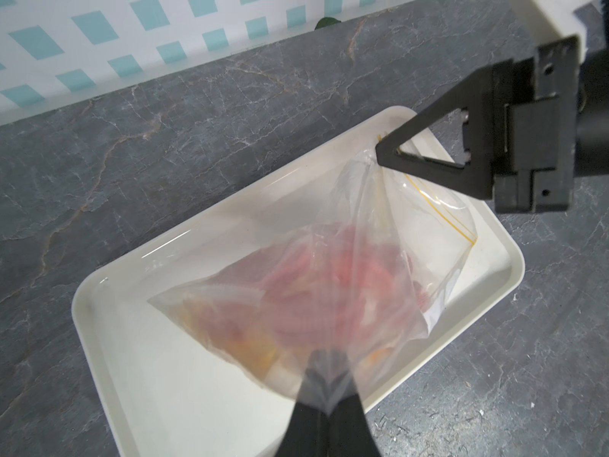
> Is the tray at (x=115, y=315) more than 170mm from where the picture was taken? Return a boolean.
true
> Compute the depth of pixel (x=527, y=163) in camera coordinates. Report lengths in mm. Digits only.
106
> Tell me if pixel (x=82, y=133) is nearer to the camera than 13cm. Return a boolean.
false
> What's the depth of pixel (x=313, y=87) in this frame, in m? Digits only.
0.327
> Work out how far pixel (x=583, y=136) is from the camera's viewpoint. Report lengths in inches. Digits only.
4.0
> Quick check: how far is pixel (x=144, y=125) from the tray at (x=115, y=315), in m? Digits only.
0.199
